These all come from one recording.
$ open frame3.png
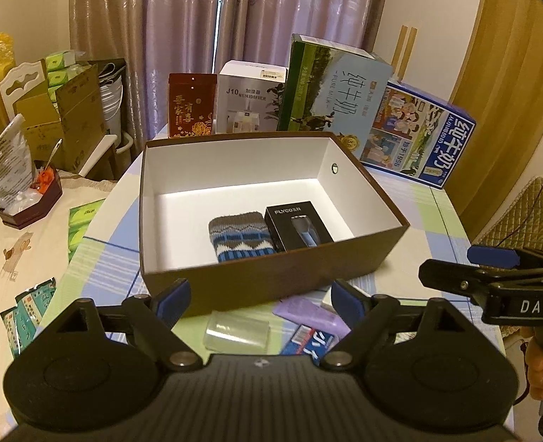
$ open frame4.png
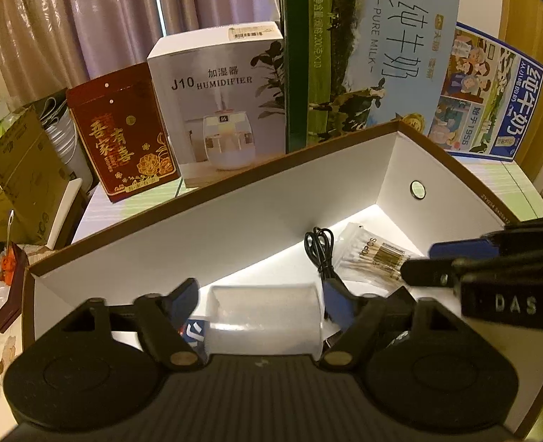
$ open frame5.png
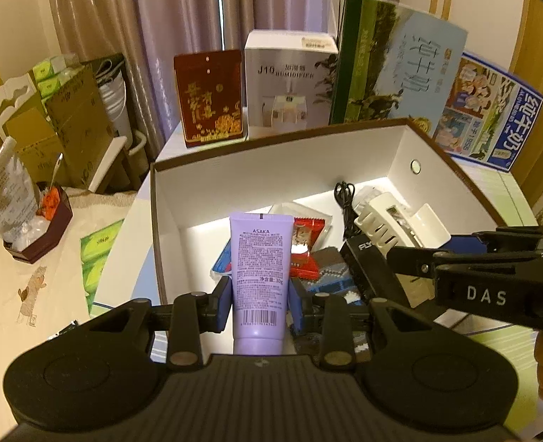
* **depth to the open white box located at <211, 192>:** 30.2 centimetres
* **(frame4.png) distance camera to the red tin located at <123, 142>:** 27.0 centimetres
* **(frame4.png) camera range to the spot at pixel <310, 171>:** 20.1 centimetres
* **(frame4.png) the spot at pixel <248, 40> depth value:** 20.1 centimetres
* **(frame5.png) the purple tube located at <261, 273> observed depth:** 14.8 centimetres
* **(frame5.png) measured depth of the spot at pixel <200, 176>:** 27.8 centimetres
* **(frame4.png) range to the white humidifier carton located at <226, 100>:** 24.6 centimetres
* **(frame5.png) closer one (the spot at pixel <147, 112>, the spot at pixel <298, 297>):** The spot at pixel <298, 297>
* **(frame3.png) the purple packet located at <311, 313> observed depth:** 33.3 centimetres
